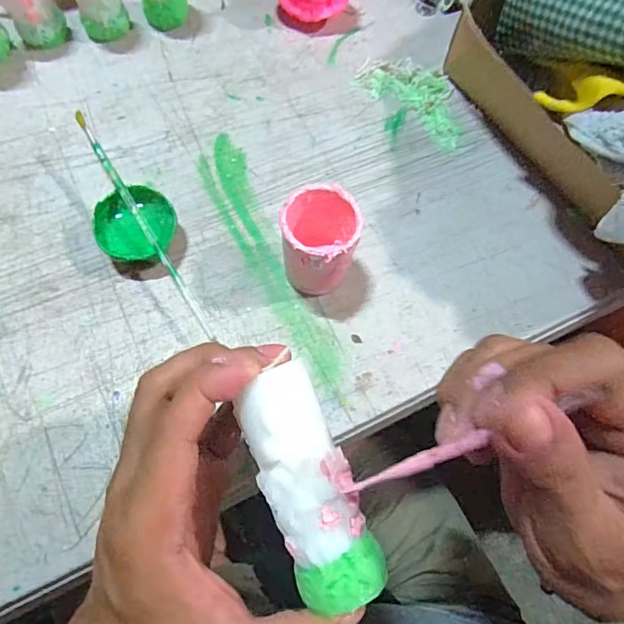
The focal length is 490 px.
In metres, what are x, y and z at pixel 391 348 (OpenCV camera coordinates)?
(0.054, 0.025, 0.334)

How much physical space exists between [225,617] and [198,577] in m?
0.019

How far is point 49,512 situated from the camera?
0.284 meters

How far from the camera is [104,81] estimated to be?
16.62 inches

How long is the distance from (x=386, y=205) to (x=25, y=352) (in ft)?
0.900

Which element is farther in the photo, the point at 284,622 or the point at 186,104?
the point at 186,104

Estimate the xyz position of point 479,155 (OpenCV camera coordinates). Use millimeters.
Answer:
(138, -129, 404)

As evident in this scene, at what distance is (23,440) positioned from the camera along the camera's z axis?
11.62 inches

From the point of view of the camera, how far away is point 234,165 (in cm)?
38.9

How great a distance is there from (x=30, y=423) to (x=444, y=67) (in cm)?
43.5

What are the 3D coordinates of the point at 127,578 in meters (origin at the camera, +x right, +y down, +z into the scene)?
(-0.071, 0.103, 0.189)

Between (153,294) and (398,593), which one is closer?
(153,294)

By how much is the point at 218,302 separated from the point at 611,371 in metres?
0.244

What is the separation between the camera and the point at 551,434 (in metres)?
0.155

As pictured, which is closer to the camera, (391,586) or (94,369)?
(94,369)

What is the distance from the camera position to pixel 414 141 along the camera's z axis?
1.342 feet

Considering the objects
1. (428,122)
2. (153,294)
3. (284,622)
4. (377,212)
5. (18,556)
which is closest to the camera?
(284,622)

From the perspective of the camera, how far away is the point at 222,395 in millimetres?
200

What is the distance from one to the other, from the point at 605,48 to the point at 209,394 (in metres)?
0.327

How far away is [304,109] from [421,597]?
442 millimetres

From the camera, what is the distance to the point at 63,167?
0.383m

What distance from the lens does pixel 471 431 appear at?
0.579 ft

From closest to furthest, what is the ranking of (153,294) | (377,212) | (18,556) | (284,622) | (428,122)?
(284,622) → (18,556) → (153,294) → (377,212) → (428,122)
